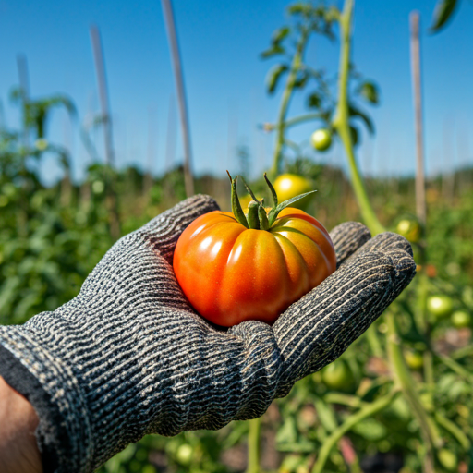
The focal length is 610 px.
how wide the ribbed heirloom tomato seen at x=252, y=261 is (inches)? A gripper closing on the ribbed heirloom tomato seen at x=252, y=261 needs an opening of about 3.2 inches.
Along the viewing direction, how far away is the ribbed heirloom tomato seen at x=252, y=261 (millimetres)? Looking through the camera, the ribbed heirloom tomato seen at x=252, y=261 is about 310 millimetres away.
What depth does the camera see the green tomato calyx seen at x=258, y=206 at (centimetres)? Along the camera's viewing axis, the green tomato calyx seen at x=258, y=206 is 31.9 centimetres out.
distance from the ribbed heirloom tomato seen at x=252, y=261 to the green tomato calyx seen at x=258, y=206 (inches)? Going straight from the ribbed heirloom tomato seen at x=252, y=261 to the green tomato calyx seen at x=258, y=206 covers 1.2 inches.
